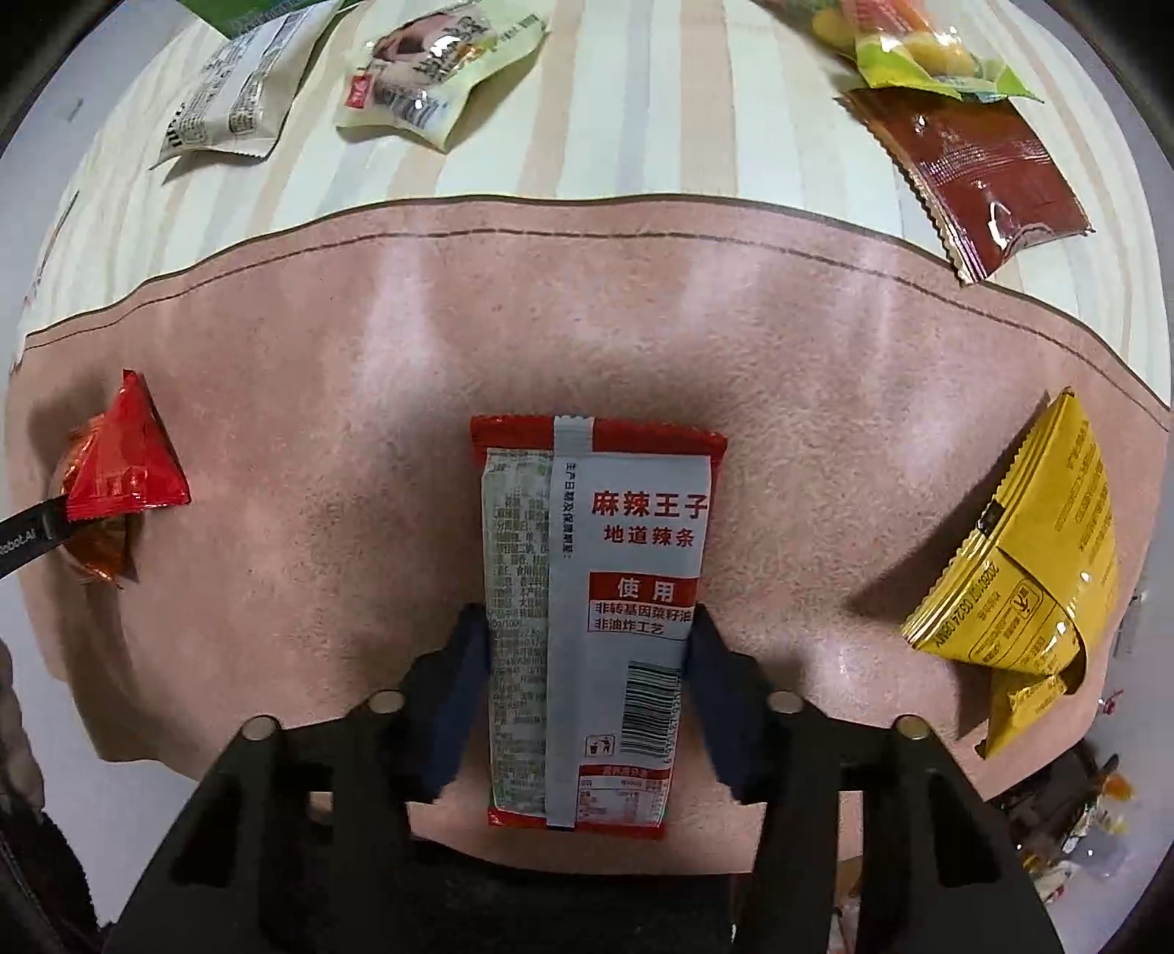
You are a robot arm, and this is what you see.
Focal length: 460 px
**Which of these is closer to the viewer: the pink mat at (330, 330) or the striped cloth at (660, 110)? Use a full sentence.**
Comparing the pink mat at (330, 330) and the striped cloth at (660, 110), the smaller distance from the camera belongs to the striped cloth.

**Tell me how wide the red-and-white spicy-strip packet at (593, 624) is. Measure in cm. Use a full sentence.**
Measured across, the red-and-white spicy-strip packet at (593, 624) comes to 5.1 cm.

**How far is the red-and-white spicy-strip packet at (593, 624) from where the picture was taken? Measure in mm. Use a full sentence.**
The z-distance from the camera to the red-and-white spicy-strip packet at (593, 624) is 106 mm.

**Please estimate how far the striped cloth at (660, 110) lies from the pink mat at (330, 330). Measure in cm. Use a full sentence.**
A string stretched from the striped cloth at (660, 110) to the pink mat at (330, 330) would measure 12.1 cm.

